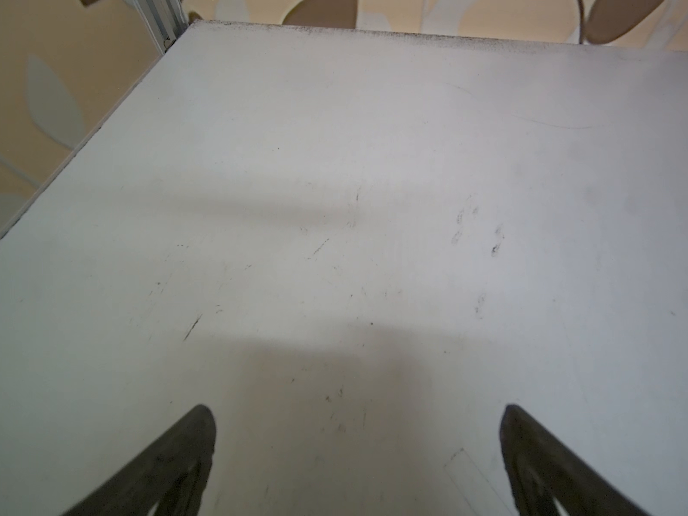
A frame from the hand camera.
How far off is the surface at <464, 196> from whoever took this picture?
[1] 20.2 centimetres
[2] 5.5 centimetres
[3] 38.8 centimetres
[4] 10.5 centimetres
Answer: 1
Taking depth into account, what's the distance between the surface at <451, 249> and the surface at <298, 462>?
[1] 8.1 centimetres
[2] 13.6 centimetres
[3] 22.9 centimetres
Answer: 2
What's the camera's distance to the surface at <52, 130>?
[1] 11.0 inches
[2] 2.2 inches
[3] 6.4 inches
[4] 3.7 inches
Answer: 1
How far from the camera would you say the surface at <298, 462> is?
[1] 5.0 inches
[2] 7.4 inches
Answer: 1
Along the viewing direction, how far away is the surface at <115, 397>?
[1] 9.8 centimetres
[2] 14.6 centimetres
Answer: 2
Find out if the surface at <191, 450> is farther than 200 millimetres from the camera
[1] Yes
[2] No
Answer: 2
